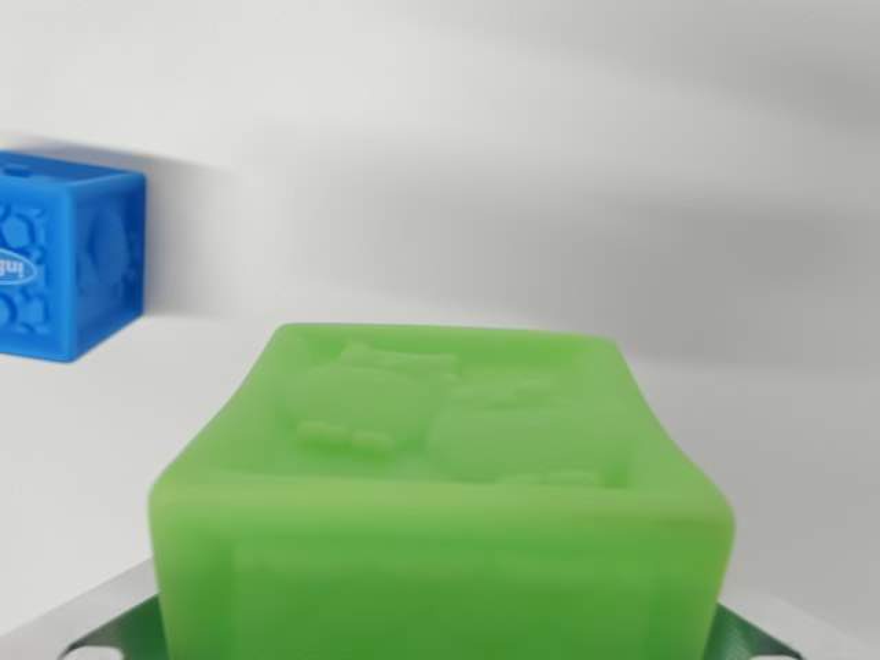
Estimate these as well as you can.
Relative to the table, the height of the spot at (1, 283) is 5.1 cm.
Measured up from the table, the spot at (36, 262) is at 5.2 cm.
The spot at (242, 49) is 0.0 cm above the table.
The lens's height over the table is 25.0 cm.
